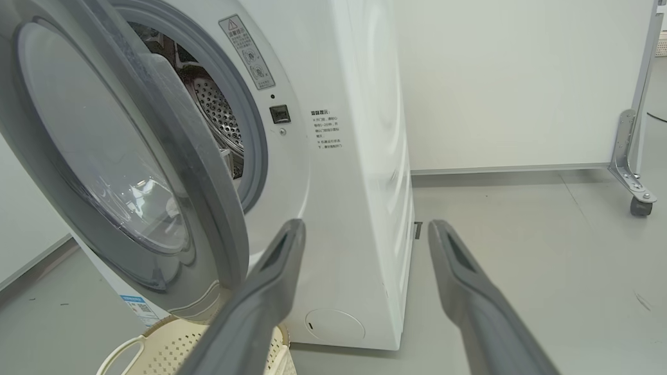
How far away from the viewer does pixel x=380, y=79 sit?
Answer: Somewhere near 48 cm.
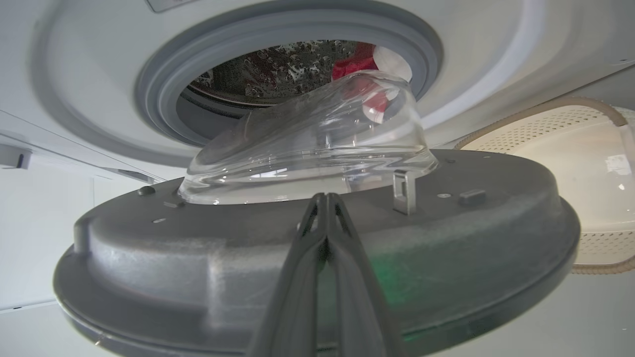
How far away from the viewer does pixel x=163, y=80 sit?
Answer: Somewhere near 20 cm.
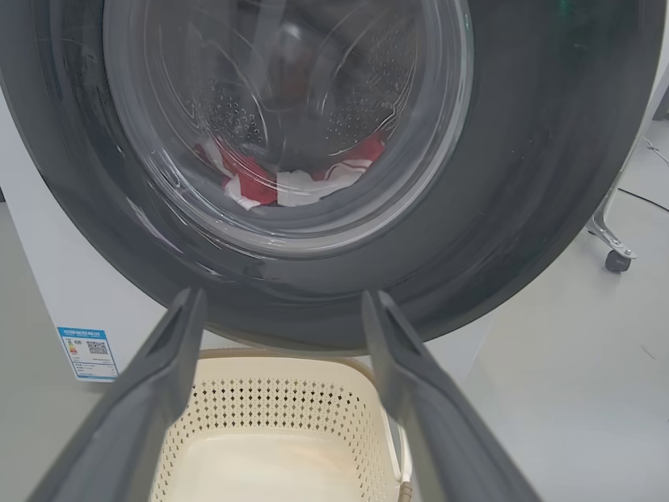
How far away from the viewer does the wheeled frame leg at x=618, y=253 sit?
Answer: Somewhere near 104 cm.
